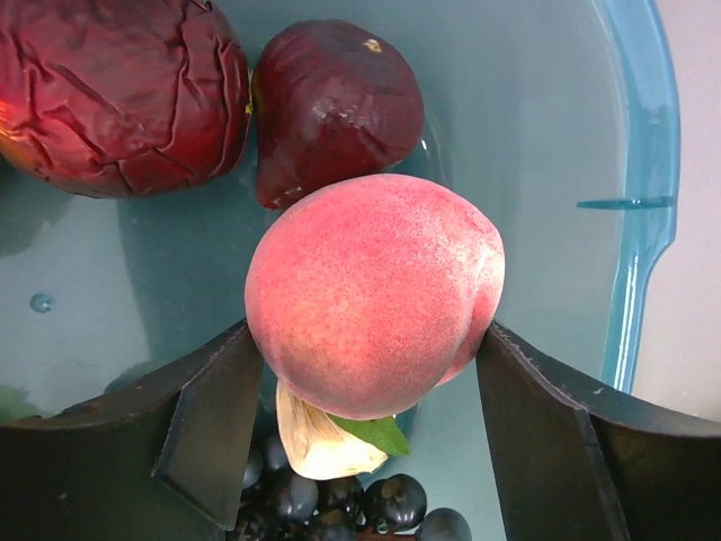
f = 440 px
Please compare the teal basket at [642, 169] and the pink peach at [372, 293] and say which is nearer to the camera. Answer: pink peach
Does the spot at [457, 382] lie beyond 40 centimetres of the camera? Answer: no
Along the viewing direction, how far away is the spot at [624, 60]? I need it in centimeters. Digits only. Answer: 18.1
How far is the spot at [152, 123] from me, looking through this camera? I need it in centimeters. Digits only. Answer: 10.5
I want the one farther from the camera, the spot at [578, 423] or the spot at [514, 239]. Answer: spot at [514, 239]
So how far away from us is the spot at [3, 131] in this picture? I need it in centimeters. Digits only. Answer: 9.6
